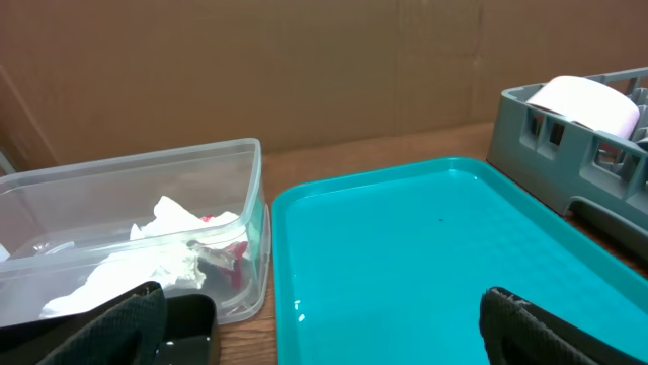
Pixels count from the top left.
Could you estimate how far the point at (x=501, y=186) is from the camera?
It's about 420 mm away.
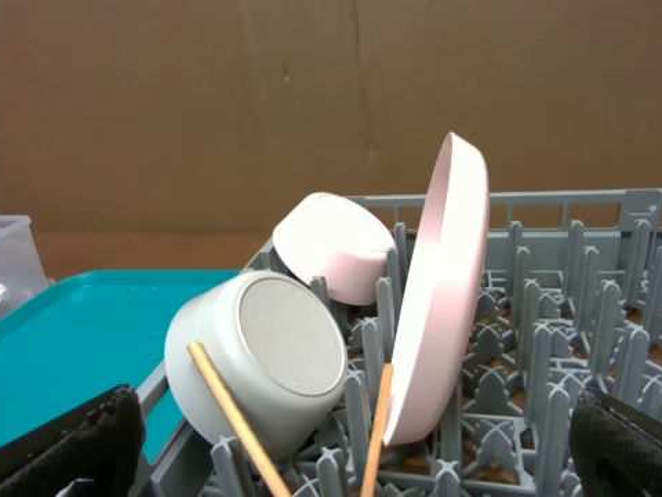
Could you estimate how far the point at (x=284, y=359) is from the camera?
It's about 260 mm away.
